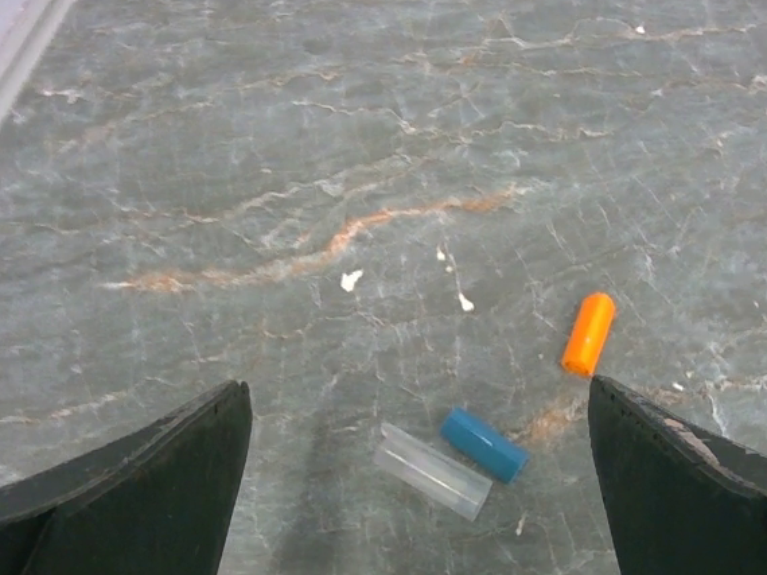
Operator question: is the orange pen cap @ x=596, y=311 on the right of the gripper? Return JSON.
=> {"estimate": true}
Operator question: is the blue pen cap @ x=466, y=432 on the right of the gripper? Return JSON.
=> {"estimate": true}
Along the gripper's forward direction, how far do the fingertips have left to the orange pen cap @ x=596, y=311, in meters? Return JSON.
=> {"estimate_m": 0.060}
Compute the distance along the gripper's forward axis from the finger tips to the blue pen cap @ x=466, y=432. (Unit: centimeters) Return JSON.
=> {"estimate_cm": 1.6}
